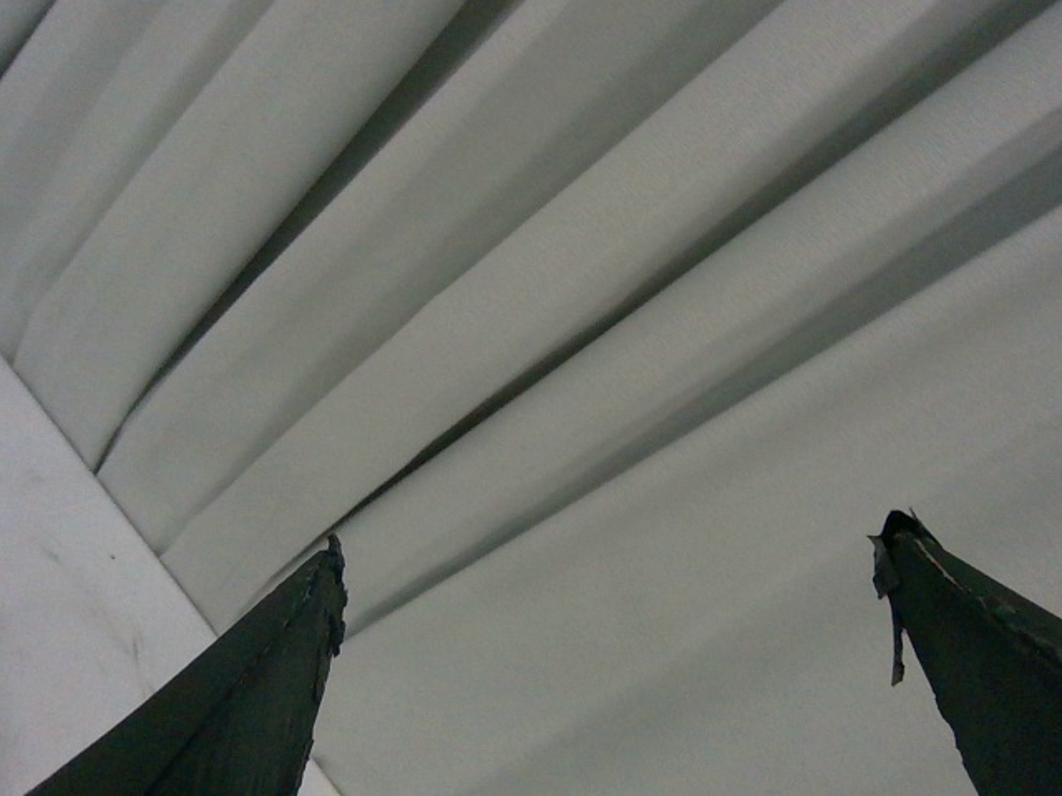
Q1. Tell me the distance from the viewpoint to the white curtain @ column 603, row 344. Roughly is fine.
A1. 35 centimeters

